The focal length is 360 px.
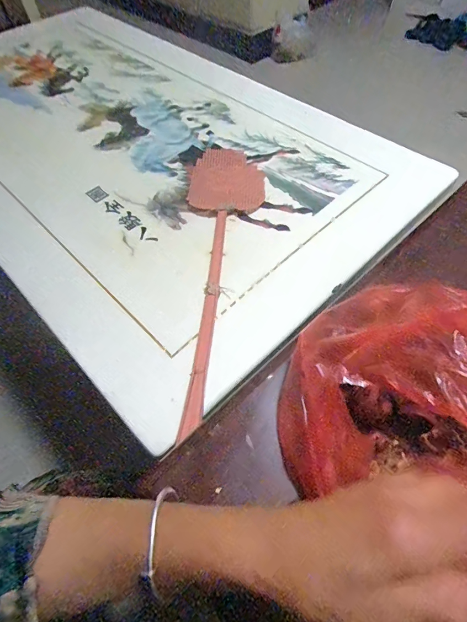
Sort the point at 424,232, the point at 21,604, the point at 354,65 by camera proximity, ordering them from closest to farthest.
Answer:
the point at 21,604 → the point at 424,232 → the point at 354,65

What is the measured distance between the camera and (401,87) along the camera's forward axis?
1.628 metres

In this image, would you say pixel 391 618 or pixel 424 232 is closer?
pixel 391 618

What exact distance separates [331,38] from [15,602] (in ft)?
7.254

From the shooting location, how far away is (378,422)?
11.24 inches

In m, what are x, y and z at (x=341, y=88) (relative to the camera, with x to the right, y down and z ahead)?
(0.551, -1.136, 1.817)

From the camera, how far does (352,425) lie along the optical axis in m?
0.289

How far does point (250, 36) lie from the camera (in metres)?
1.567

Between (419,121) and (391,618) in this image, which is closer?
(391,618)

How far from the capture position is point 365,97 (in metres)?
1.768

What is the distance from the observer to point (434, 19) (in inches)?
68.03

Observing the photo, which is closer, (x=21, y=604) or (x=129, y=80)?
(x=21, y=604)

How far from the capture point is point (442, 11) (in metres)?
1.729

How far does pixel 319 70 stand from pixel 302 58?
111 mm

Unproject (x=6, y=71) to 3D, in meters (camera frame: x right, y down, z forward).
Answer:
(-0.529, -0.559, 0.830)

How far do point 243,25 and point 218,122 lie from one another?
120.6cm

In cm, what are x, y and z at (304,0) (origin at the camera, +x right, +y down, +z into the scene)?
(32.0, -139.1, 159.2)

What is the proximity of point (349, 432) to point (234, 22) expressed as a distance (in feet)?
5.842

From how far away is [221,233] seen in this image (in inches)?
20.78

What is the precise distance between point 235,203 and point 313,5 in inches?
65.16

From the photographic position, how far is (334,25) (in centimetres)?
170.3

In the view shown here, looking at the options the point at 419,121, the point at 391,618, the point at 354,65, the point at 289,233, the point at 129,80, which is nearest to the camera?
the point at 391,618

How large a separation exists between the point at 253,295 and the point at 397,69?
1.736 m
